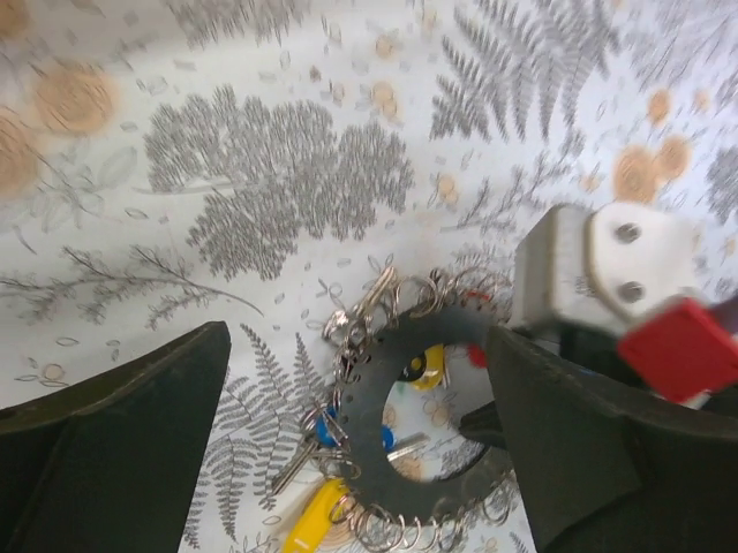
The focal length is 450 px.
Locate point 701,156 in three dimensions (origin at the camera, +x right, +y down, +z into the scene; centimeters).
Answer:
(25.5, -9.3, 33.3)

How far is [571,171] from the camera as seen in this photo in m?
0.288

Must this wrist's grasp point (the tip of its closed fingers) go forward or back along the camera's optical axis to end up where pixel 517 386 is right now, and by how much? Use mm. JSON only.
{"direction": "back", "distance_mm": 27}

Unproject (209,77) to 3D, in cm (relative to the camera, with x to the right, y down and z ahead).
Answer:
(-6.8, -9.2, 20.4)

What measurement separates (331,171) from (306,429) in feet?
0.442

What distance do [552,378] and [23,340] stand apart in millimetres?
203

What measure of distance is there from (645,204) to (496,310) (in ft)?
0.471

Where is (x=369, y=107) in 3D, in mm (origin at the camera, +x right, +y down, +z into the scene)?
(5, -90, 233)

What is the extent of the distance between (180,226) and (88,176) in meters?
0.042

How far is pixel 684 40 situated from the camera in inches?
12.38

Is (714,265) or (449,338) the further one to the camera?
(714,265)

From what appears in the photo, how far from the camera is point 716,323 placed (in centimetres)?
9.7

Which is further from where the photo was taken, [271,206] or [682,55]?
[682,55]

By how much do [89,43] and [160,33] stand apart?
0.029 metres

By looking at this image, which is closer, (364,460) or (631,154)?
(364,460)

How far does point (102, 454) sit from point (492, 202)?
0.782 feet

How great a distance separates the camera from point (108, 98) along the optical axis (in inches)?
7.48

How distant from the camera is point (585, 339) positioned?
11.5cm

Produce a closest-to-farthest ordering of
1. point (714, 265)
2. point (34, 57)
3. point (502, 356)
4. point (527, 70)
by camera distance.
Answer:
point (502, 356) < point (34, 57) < point (527, 70) < point (714, 265)

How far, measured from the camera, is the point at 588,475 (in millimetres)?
85

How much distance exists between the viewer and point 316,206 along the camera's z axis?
0.228 meters

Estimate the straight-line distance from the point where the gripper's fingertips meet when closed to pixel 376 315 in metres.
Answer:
0.098

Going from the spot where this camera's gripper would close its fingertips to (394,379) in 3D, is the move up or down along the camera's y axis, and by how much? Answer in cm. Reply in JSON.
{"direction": "down", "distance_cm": 3.5}

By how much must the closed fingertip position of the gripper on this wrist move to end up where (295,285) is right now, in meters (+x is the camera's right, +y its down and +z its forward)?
(-0.031, -0.016, 0.079)

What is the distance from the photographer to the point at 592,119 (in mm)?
290

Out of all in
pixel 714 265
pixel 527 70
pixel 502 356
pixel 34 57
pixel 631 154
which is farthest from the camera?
pixel 714 265

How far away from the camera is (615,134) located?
11.75 inches
